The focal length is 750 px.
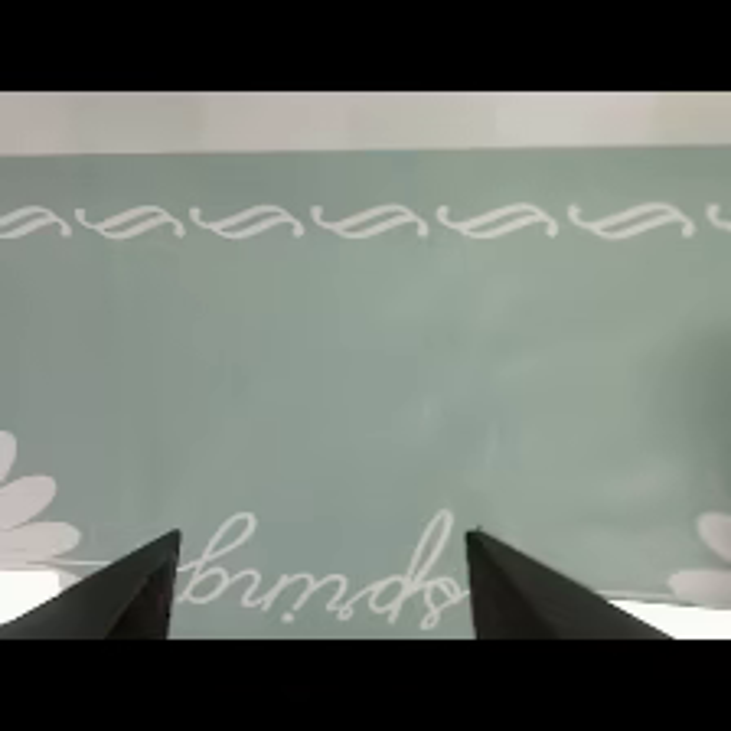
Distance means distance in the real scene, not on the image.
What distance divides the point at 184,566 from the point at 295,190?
5.29 inches

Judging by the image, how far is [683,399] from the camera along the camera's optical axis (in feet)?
0.71

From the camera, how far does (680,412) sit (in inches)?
8.63

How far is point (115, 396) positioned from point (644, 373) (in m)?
0.16

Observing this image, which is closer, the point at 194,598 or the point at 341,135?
the point at 341,135

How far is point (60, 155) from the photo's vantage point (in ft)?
0.73

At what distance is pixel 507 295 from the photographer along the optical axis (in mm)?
215

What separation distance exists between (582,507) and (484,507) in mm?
30

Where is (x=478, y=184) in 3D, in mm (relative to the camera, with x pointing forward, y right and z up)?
(206, 44, 61)

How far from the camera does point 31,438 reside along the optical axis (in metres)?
0.26

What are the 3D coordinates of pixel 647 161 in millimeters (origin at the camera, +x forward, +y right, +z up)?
(197, 87, 65)

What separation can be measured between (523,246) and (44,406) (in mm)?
161

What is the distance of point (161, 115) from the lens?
0.697ft

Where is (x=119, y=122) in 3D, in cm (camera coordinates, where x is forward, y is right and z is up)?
(21.5, -5.7, 8.2)

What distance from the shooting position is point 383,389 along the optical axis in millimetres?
231

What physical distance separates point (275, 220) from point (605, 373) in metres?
0.11

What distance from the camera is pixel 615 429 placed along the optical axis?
224mm

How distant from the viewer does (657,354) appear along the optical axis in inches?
8.44

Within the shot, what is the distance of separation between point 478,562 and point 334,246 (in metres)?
0.10
